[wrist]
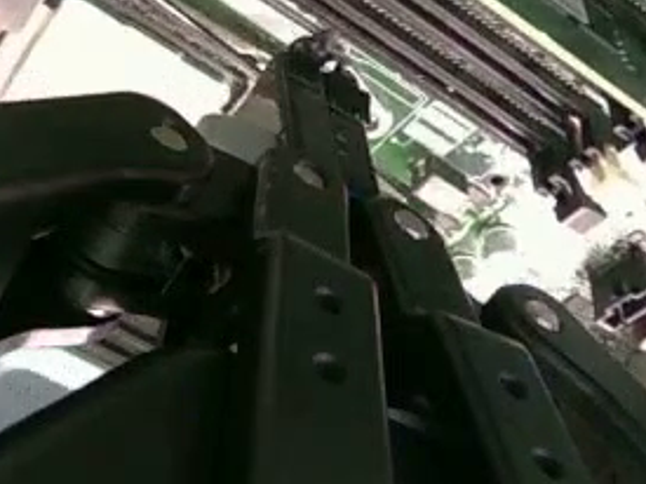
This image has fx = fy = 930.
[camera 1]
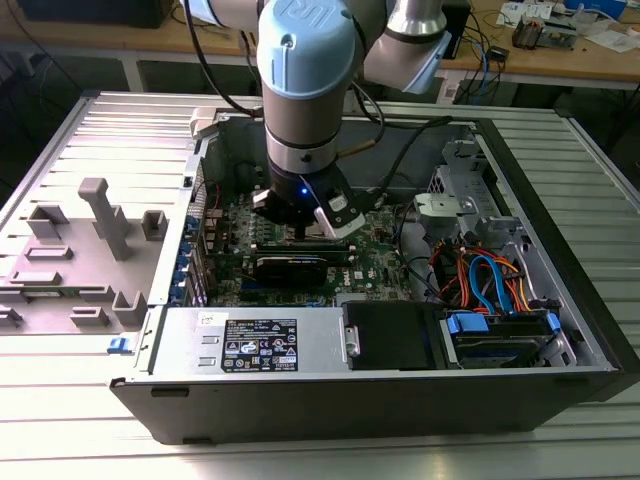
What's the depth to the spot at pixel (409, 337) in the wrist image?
Looks like 10.7 cm.

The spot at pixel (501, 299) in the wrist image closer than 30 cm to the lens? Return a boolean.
true

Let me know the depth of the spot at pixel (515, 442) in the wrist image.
Maybe 8.7 cm.

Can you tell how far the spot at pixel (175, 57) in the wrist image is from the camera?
Close to 17.8 cm.

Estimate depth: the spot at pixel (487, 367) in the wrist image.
It's 9.7 cm away.

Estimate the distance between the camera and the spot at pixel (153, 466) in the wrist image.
I'd estimate 7.5 cm.

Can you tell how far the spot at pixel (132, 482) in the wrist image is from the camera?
Looks like 7.3 cm.

